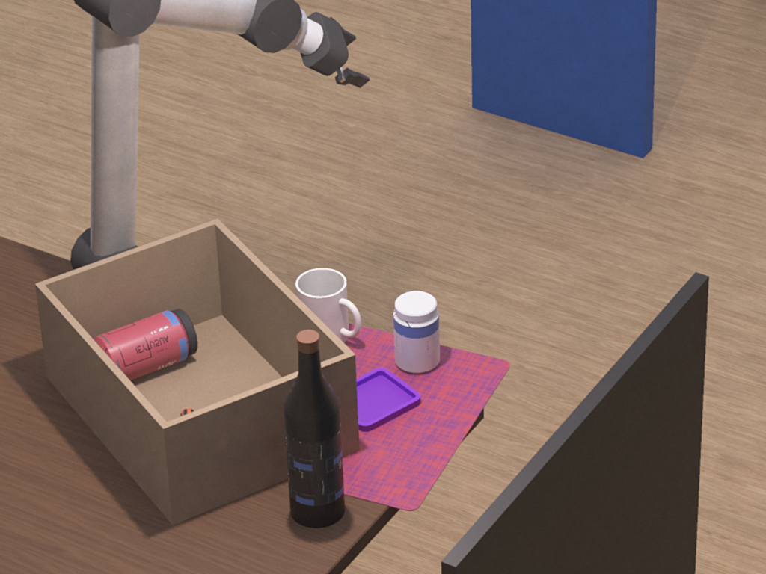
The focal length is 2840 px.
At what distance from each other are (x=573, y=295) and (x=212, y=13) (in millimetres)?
1694

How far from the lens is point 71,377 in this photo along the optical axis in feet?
13.42

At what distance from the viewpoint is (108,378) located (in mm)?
3949

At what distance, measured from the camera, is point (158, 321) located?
4.17 meters

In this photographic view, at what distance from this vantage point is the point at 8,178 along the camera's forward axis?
6035 millimetres

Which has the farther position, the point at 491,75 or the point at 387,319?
the point at 491,75

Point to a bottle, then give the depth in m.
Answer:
(313,441), 3.813 m

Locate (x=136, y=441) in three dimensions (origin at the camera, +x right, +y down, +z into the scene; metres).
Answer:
(-0.341, 0.214, 3.931)

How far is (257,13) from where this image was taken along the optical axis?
164.02 inches

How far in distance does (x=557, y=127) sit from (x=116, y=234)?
2080mm

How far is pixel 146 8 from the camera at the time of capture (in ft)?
13.12

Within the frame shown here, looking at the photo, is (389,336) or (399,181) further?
(399,181)

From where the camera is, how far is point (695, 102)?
6.20 m

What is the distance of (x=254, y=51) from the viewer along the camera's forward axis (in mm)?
6430

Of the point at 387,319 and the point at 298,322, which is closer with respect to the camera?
the point at 298,322

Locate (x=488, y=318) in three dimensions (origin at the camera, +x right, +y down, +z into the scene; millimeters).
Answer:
(206, 61, 5579)

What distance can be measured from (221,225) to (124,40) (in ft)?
1.12

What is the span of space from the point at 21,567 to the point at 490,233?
7.029 feet
